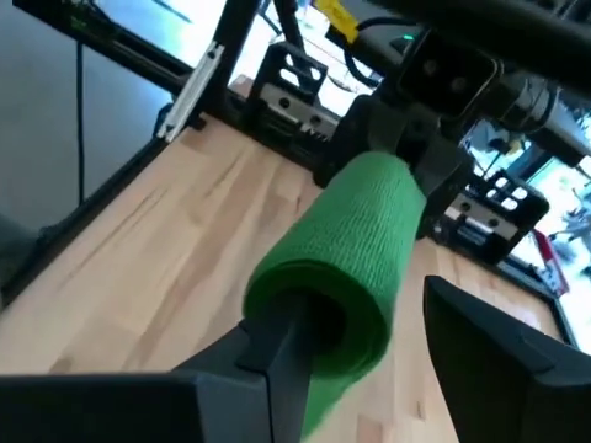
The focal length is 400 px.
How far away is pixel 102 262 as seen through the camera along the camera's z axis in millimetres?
386

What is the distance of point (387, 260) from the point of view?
0.10 meters

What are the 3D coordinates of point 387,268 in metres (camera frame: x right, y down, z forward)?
(0.023, 0.012, 0.095)

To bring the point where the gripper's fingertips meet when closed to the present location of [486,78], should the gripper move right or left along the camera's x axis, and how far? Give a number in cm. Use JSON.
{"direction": "right", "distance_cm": 8.0}

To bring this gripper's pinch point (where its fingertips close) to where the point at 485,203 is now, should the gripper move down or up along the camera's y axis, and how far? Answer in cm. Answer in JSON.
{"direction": "up", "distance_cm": 3.0}

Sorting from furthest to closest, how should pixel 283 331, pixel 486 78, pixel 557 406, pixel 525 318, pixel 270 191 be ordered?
pixel 525 318 > pixel 270 191 > pixel 486 78 > pixel 283 331 > pixel 557 406

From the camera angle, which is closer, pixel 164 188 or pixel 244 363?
pixel 244 363

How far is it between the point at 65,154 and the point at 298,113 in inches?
58.44

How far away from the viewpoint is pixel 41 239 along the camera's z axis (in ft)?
1.21

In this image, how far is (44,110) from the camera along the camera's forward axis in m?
1.56

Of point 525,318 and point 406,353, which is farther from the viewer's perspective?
point 525,318

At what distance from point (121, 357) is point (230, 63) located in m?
0.42

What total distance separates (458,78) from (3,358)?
35.5cm

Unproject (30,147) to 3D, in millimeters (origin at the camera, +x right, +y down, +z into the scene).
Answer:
(-886, -250, 1424)

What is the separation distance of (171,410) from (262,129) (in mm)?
630

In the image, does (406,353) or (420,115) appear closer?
(420,115)

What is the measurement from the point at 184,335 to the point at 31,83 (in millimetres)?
1674

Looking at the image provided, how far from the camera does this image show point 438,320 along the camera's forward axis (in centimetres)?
8.9

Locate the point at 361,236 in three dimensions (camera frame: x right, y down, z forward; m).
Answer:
(0.017, 0.004, 0.100)

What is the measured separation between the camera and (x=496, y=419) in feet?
0.21

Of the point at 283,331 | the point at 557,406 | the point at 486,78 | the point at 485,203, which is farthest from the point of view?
the point at 485,203

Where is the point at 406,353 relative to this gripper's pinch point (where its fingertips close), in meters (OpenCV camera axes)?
(0.115, 0.143, 0.367)

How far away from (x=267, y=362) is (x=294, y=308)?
0.02m

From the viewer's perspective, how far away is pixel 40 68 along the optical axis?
1.70 metres

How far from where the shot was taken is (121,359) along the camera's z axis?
33.3cm

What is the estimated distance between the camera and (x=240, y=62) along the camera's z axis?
0.63 meters

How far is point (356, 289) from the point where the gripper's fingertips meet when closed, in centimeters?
2.3
